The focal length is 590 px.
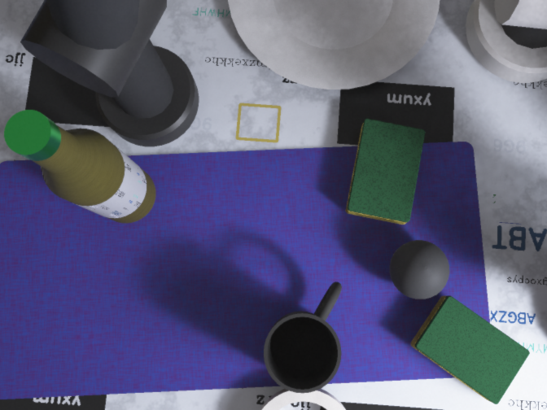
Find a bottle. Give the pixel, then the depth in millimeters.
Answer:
(82, 167), 438 millimeters

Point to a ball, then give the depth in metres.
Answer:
(419, 269), 0.533 metres

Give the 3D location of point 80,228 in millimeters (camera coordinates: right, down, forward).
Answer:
(-196, 24, 605)

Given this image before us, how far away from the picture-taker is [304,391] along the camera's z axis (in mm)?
495

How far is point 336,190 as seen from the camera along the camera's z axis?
60.4cm

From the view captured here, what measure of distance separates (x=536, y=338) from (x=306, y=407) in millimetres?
240

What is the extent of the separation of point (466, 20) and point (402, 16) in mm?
70

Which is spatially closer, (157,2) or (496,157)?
(157,2)

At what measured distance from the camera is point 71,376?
1.912 feet

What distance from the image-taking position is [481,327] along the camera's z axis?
55.2 cm

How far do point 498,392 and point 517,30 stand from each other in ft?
1.153

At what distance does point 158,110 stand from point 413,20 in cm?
28.5

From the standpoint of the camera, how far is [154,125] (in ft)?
1.922

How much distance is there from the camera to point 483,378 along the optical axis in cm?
54.4

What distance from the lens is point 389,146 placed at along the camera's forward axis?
0.584 metres

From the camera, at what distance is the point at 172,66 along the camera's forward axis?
1.952ft

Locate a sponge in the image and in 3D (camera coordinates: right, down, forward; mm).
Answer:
(470, 349), at (186, 137, 549)

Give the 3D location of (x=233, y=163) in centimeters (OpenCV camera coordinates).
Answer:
(-4.2, -4.3, 61.1)

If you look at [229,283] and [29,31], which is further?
[229,283]

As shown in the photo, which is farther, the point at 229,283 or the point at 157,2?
the point at 229,283
